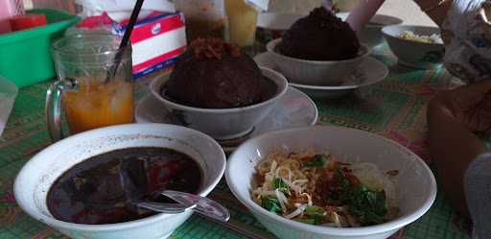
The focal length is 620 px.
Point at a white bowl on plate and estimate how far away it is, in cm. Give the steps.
Location: (222, 116)
Edge pixels: (170, 111), (274, 106)
Apparent span = sqrt((274 - 170)**2 + (111 - 106)**2) = 104 px
Real span ~ 11.6 cm
Depth = focal length * real span / apparent span = 620 * 11.6 / 104 = 69.2 cm
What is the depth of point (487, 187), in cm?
55.1
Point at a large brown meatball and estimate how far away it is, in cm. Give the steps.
Location: (215, 77)
Edge pixels: (171, 75), (264, 79)
Apparent span = sqrt((264 - 171)**2 + (79 - 75)**2) = 93 px
Real span ~ 10.3 cm
Depth = focal length * real span / apparent span = 620 * 10.3 / 93 = 68.7 cm
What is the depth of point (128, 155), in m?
0.620
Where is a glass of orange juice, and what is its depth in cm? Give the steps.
Location: (89, 84)
Edge pixels: (76, 132), (105, 34)
Apparent span = sqrt((105 - 76)**2 + (132 - 34)**2) = 102 px
Real span ~ 11.7 cm
Depth = focal length * real span / apparent span = 620 * 11.7 / 102 = 71.1 cm
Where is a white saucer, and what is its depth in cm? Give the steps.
Location: (275, 120)
Edge pixels: (135, 116), (317, 114)
Apparent span = sqrt((317 - 135)**2 + (116 - 114)**2) = 182 px
Real span ~ 21.8 cm
Depth = focal length * real span / apparent span = 620 * 21.8 / 182 = 74.3 cm
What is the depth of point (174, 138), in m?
0.629
